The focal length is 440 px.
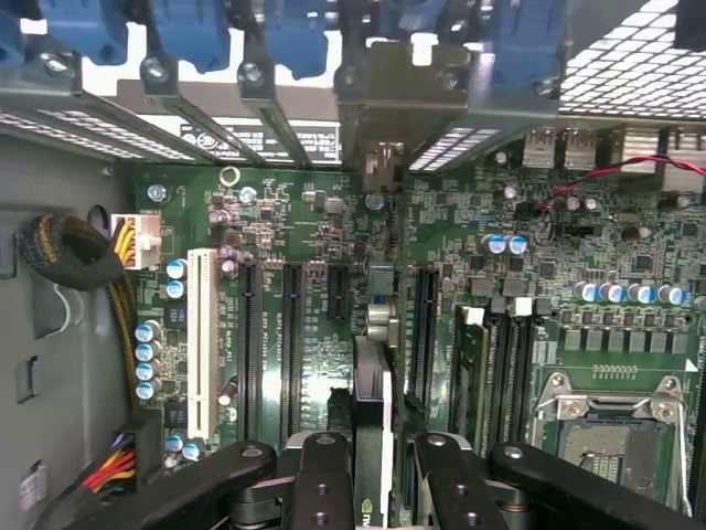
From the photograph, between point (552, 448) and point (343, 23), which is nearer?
point (343, 23)

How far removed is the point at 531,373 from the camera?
0.21m

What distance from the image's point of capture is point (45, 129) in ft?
0.41

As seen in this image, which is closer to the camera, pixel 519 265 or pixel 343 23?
pixel 343 23

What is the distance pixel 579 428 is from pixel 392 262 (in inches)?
4.87

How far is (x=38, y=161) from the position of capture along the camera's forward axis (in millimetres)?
146

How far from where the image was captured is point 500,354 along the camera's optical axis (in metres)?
0.20

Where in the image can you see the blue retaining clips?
[296,33]

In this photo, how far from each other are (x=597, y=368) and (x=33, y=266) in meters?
0.24

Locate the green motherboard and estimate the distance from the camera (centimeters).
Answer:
(321, 353), 20.7 centimeters

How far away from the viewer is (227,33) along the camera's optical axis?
8.1 cm

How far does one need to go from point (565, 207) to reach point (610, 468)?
0.434 ft

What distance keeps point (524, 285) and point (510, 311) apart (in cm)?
2.0

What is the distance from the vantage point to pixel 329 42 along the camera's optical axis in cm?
8.3

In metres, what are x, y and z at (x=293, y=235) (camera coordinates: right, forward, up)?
(-0.027, 0.201, 0.016)

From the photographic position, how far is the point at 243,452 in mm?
99

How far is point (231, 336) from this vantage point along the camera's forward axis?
0.670 feet

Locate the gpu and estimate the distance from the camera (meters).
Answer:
[372,424], 0.136 meters

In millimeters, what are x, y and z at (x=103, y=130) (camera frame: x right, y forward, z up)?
(-74, 127, 41)

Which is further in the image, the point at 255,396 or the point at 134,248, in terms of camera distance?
the point at 255,396
